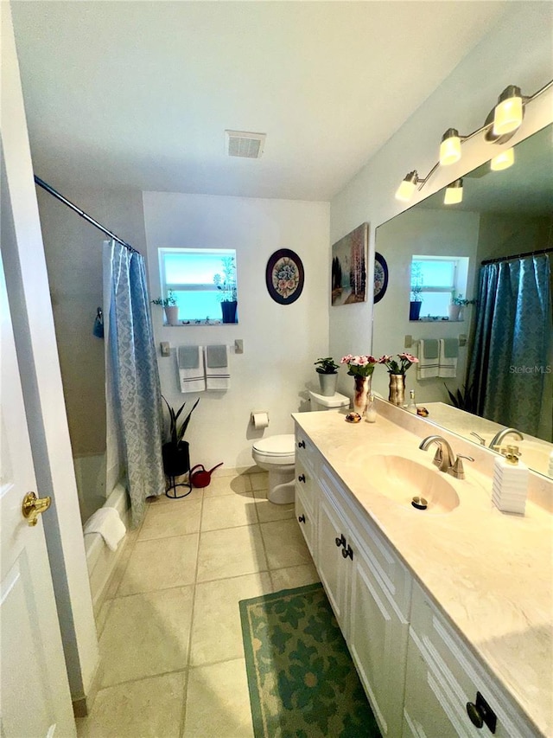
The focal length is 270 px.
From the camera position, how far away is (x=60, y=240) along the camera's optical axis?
2.12 metres

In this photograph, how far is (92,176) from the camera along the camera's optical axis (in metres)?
1.88

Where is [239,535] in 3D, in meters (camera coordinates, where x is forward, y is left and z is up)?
(1.83, 0.25, -1.12)

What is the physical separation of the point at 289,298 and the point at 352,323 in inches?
26.0

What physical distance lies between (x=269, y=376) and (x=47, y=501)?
73.9 inches

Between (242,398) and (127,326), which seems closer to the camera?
(127,326)

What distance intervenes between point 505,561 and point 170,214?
2679mm

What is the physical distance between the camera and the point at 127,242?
85.7 inches

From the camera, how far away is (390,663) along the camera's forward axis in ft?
2.58

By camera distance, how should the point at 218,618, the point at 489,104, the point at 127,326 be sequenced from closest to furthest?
the point at 489,104, the point at 218,618, the point at 127,326

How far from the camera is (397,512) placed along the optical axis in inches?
33.5

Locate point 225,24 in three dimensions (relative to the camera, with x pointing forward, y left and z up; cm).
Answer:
(95, 18, 120)

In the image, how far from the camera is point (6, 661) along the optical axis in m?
0.64

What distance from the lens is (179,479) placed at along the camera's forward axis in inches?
95.2

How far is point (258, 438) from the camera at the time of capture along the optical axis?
103 inches

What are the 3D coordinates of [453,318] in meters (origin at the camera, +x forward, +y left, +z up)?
(1.23, -0.80, 0.23)

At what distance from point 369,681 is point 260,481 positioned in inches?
63.6

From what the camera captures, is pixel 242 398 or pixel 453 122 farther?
pixel 242 398

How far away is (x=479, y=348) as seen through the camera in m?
1.11

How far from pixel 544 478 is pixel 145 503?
2.36 meters

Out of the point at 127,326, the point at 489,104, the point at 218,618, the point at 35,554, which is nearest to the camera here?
the point at 35,554

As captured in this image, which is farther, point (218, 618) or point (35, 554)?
point (218, 618)

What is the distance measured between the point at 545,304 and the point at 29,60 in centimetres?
207
